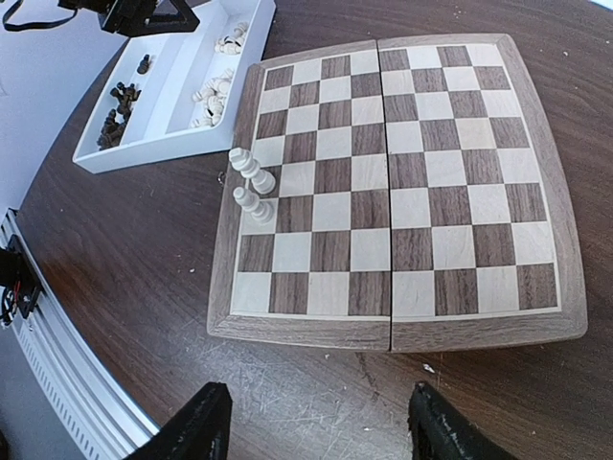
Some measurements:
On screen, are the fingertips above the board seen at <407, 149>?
No.
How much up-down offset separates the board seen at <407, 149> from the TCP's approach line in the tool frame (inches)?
Up by 1.8 inches.
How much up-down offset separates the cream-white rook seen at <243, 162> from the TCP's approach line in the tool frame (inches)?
Up by 1.5 inches.
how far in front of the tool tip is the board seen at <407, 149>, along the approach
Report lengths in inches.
Around 7.2 inches.
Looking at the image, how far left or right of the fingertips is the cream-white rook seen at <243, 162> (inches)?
Left by 2.0 inches.
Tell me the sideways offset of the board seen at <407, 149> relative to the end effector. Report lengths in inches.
Right by 2.9 inches.
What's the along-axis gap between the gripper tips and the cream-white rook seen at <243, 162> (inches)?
Around 6.4 inches.
